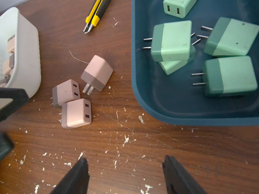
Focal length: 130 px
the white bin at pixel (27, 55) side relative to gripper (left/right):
left
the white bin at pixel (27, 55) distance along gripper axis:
9 in
